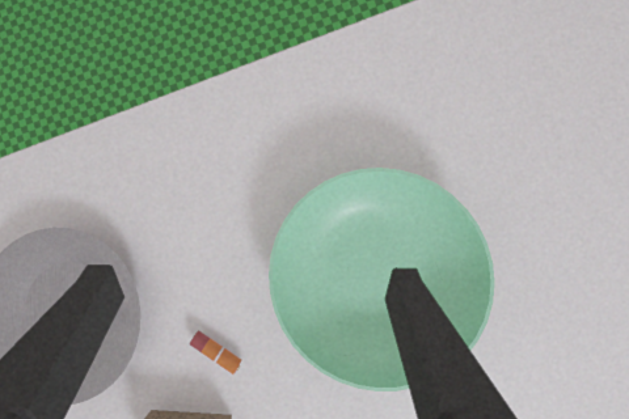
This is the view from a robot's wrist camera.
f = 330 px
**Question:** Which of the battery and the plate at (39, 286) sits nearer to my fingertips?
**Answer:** The battery

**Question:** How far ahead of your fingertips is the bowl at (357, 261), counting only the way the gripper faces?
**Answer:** 5.7 inches

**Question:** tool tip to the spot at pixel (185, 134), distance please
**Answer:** 10.0 inches

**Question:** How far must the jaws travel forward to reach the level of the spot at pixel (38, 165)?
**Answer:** 8.9 inches

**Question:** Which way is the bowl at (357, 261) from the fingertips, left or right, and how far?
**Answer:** Right 2.8 inches

